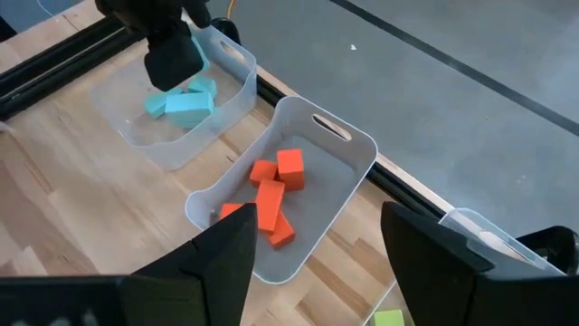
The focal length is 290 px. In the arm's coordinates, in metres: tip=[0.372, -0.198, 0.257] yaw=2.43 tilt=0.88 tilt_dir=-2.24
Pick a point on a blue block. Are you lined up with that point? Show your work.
Blue block: pixel (202, 84)
Going straight down, the gripper lands at: (315, 293)
Gap right in the picture: about -0.163 m
Gap up in the picture: about 0.286 m
Picture right, in the arm's axes = (cos(yaw), sin(yaw)) = (cos(2.43), sin(2.43)) = (-0.757, 0.653)
Picture up, in the arm's axes = (-sin(yaw), cos(yaw)) = (-0.653, -0.757)
Move = gap right * picture right + gap up * picture up = -0.163 * (-0.757, 0.653) + 0.286 * (-0.653, -0.757) = (-0.063, -0.323) m
Target = tip + move = (0.372, -0.198) + (-0.063, -0.323) = (0.309, -0.521) m
Length of the move = sqrt((-0.063)^2 + (-0.323)^2) = 0.329 m
Lined up (within 0.02 m)? 0.329 >= 0.02, so no
